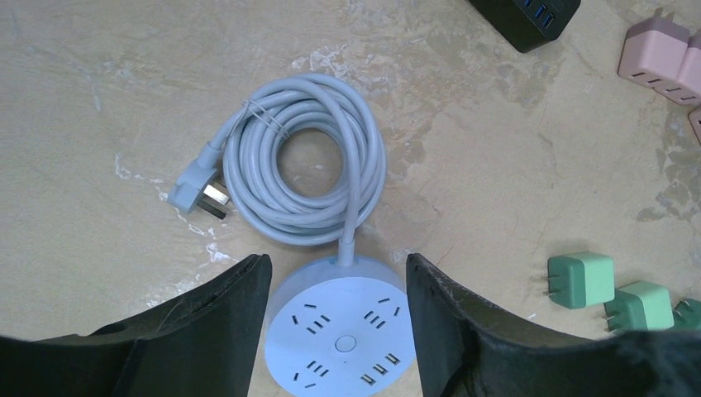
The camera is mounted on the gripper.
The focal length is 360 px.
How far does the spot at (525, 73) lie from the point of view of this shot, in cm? roughly 30.3 cm
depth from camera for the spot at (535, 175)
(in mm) roughly 309 mm
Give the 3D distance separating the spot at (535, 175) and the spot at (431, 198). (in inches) roughly 3.9 in
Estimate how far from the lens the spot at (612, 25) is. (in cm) roughly 31.7 cm
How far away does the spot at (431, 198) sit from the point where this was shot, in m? roughly 0.292 m
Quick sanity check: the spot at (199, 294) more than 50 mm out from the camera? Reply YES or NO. YES
